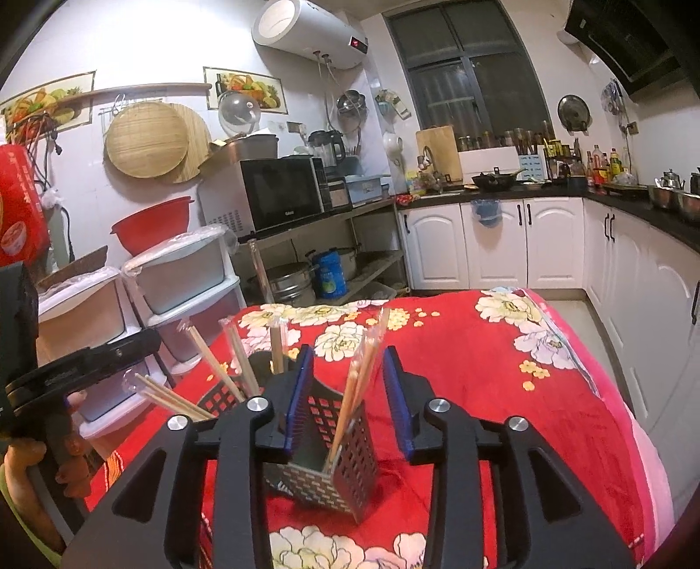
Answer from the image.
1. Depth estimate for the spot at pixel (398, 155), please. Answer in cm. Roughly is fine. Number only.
201
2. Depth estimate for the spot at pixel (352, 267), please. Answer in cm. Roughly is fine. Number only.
138
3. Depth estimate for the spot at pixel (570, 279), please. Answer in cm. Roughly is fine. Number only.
128
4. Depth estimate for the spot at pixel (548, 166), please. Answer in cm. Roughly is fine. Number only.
143
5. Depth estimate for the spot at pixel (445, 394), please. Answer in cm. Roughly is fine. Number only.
33
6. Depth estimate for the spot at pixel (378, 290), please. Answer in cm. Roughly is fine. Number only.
157
